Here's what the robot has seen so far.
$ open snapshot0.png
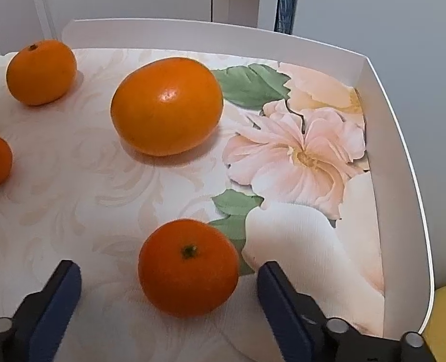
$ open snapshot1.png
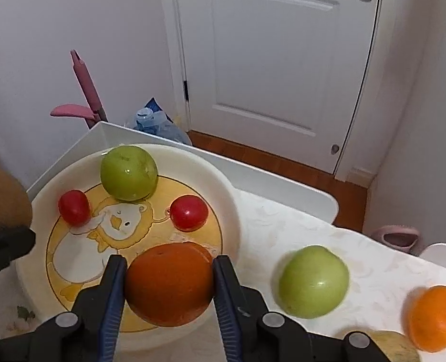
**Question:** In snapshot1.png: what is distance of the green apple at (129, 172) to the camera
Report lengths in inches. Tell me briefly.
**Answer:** 9.7 inches or so.

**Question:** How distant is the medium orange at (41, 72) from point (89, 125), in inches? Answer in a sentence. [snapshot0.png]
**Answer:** The distance is about 2.2 inches.

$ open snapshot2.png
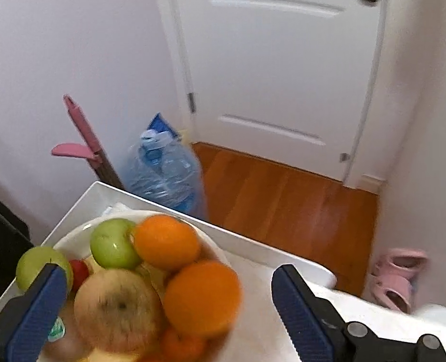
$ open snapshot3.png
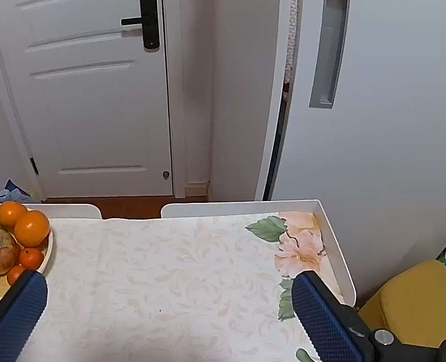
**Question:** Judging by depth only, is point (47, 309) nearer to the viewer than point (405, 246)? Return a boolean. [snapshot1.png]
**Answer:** True

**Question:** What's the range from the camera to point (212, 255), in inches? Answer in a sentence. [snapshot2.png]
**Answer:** It's about 10.0 inches away.

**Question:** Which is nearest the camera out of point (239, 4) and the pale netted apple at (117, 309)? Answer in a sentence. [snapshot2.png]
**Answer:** The pale netted apple at (117, 309) is in front.

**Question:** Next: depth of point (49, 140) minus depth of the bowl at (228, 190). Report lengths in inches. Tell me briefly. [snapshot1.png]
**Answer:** by 19.2 inches

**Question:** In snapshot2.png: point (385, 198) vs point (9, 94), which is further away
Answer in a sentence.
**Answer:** Point (385, 198) is the more distant one.

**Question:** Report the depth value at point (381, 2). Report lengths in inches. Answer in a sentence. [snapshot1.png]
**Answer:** It's 28.0 inches away.

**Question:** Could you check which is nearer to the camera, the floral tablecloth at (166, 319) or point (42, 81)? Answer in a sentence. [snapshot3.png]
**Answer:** The closer one is the floral tablecloth at (166, 319).

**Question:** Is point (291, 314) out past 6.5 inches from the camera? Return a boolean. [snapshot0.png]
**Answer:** False

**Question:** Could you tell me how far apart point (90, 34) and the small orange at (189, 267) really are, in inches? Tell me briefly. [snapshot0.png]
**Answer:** Just about 9.1 inches.

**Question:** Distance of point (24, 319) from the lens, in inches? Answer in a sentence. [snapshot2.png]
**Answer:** Its depth is about 2.5 inches.

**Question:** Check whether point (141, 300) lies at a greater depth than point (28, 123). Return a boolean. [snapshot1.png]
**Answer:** False

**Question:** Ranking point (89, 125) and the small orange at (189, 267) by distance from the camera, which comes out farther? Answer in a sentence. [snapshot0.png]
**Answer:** The farther one is point (89, 125).

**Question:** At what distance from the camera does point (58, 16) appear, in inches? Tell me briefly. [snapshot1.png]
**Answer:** Depth: 24.1 inches.

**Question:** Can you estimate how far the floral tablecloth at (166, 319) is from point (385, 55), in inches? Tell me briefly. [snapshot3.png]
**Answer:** About 21.1 inches.

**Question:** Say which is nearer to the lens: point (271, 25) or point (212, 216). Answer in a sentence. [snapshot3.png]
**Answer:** Pretty sure it's point (271, 25).

